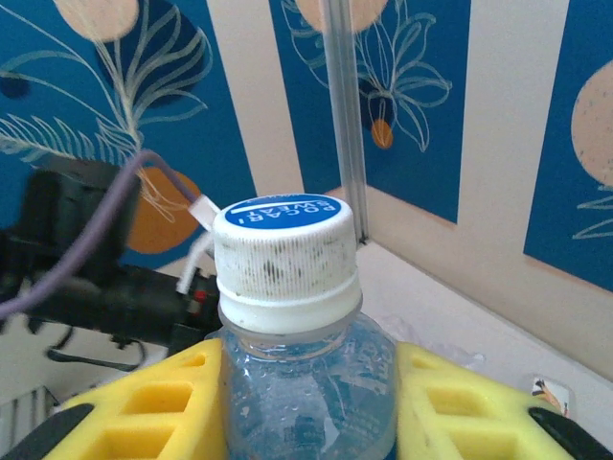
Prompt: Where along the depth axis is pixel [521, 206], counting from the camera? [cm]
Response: Close to 55.3 centimeters.

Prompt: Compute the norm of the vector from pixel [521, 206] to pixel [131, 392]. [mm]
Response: My estimate is 603 millimeters.

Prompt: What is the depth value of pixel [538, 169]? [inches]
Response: 20.0 inches.

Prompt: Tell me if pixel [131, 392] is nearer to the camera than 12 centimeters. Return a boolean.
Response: True

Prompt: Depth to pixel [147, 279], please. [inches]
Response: The camera is 11.5 inches from pixel [147, 279].

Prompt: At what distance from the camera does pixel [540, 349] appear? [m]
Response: Somewhere near 0.580 meters.

